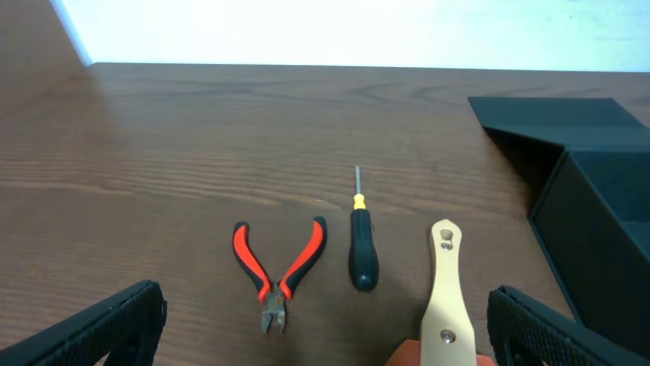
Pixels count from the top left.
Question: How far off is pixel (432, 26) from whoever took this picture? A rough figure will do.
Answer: About 55 centimetres.

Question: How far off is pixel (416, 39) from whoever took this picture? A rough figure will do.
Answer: About 57 centimetres.

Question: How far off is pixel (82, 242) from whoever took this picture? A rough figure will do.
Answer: About 31 centimetres.

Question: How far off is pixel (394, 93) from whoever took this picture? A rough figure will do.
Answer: About 52 centimetres.

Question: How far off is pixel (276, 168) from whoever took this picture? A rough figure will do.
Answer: About 39 centimetres.

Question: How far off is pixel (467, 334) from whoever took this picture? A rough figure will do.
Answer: About 22 centimetres.

